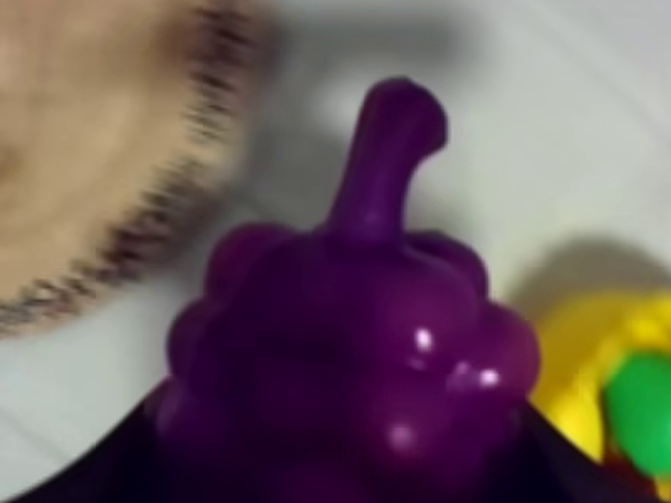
**Question:** distance from camera to pixel (126, 212)?
**Answer:** ~30.4 cm

**Question:** How far does the camera sit from pixel (643, 170)?
**Answer:** ~32.7 cm

**Question:** what depth is pixel (577, 264) at
**Answer:** ~33.0 cm

**Question:** quick q: pixel (165, 96) under 49 cm from the cam? Reply YES or NO.
**Answer:** YES

**Question:** What's the depth to pixel (274, 207)?
**Answer:** ~31.6 cm

**Question:** What distance separates pixel (413, 37) from the camera?
**Answer:** ~31.2 cm

**Question:** Not the pixel distance, the real one: how far is pixel (274, 207) from pixel (126, 212)?
**Answer:** ~7.2 cm

